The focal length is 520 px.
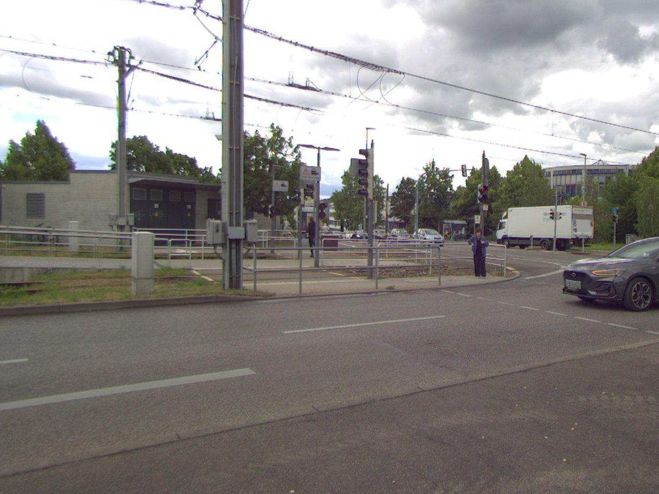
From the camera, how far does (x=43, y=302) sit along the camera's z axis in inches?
362

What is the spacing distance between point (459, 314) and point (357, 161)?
742cm

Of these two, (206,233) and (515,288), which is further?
(515,288)

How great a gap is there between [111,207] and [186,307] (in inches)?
833

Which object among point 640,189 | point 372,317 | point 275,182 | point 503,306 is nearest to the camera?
point 372,317

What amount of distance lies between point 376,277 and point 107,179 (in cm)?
1942

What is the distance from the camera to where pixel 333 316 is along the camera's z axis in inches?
337

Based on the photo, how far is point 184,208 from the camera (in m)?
32.7

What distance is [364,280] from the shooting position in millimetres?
13722

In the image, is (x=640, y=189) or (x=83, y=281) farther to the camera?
(x=640, y=189)

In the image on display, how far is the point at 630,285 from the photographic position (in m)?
9.52

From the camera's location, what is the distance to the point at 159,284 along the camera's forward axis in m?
12.2

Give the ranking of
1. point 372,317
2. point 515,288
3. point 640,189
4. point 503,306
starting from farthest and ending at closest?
point 640,189 → point 515,288 → point 503,306 → point 372,317

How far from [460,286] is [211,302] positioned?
5996 mm

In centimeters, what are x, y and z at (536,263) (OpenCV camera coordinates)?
(882, 67, 2112)

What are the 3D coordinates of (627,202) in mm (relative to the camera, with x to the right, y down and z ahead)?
(36456, -5173, 58988)

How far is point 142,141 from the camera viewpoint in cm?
5235

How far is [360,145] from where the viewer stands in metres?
14.7

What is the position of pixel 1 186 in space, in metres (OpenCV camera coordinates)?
(-18.12, -3.27, 31.37)

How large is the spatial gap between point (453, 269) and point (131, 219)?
18.9m

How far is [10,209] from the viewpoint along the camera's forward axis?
31.2 m

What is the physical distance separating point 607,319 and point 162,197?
88.0ft
